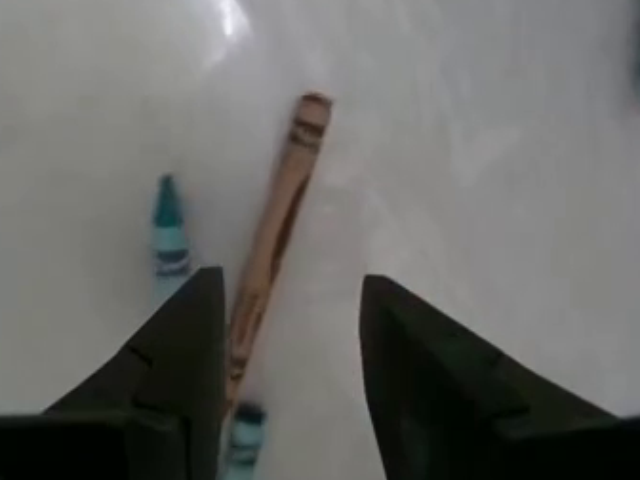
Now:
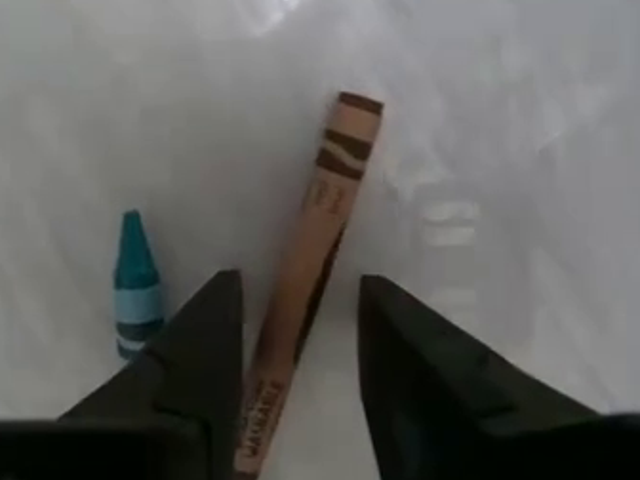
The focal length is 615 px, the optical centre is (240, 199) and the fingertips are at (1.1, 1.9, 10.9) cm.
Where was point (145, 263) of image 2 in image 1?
[175, 210]
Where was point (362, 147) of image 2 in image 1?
[318, 129]
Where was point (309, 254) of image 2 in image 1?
[282, 194]
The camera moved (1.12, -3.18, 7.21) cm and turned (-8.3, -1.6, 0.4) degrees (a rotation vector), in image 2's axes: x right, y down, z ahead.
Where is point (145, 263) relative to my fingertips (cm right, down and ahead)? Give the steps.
In image 1: (175, 210)
Lens distortion: small
With the camera's turn undone = (175, 210) rotated by (8.3, 1.6, -0.4) degrees = (192, 121)
Shift in y = 121 − 263 = -142 px
Pixels from centre = 121 − 199 = -78 px
Depth = (focal length × move down − pixels from centre × move ahead) / shift = (615 × (-3.18) − (-78) × 7.21) / (-142) = (-1955.7 − (-562.38)) / (-142) = -1393.32 / (-142) = 9.8 cm
Right of the camera = (x − centre x) × depth / focal length = (145 − 240) × 9.8 / 615 = -1.5 cm
Down from the camera = (y − centre y) × depth / focal length = (263 − 199) × 9.8 / 615 = 1.0 cm
From the fingertips = (right, down, depth) − fingertips = (-1.5, 1.0, 9.8) − (1.1, 1.9, 10.9) = (-2.6, -0.9, -1.1) cm
Between the fingers? maybe
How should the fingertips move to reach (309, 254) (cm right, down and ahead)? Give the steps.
In image 1: (282, 194)
Lens distortion: small
With the camera's turn undone = (282, 194) rotated by (8.3, 1.6, -0.4) degrees = (300, 104)
Shift in y = 104 − 254 = -150 px
Pixels from centre = 104 − 199 = -95 px
Depth = (focal length × move down − pixels from centre × move ahead) / shift = (615 × (-3.18) − (-95) × 7.21) / (-150) = (-1955.7 − (-684.95)) / (-150) = -1270.75 / (-150) = 8.5 cm
Right of the camera = (x − centre x) × depth / focal length = (309 − 240) × 8.5 / 615 = 1.0 cm
Down from the camera = (y − centre y) × depth / focal length = (254 − 199) × 8.5 / 615 = 0.8 cm
From the fingertips = (right, down, depth) − fingertips = (1.0, 0.8, 8.5) − (1.1, 1.9, 10.9) = (-0.1, -1.1, -2.4) cm
Between the fingers? no
